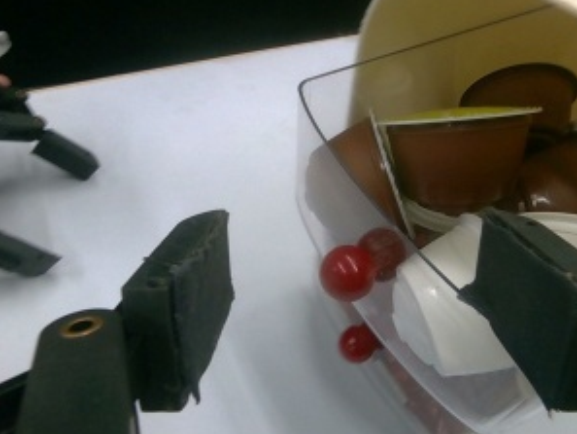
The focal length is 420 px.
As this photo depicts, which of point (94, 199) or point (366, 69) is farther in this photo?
point (94, 199)

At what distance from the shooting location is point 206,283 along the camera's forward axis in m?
0.084

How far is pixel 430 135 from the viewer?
0.554 feet

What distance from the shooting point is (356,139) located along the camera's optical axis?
0.177 meters

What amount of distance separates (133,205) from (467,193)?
0.238 metres

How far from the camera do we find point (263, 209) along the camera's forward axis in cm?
32.4

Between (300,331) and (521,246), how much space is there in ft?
0.647

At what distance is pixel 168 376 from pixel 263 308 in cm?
20.1

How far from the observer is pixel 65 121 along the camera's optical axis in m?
0.372

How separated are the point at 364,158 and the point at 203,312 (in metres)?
0.114

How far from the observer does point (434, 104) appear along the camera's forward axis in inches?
7.79

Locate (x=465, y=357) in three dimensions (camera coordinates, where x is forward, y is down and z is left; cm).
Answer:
(12.4, 4.2, -5.3)

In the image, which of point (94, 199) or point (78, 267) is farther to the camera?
point (94, 199)

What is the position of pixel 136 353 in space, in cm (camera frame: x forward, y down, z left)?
(6.9, 2.2, 2.4)

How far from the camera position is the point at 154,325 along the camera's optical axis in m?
0.070

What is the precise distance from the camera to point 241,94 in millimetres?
415

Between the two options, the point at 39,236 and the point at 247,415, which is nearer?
the point at 247,415
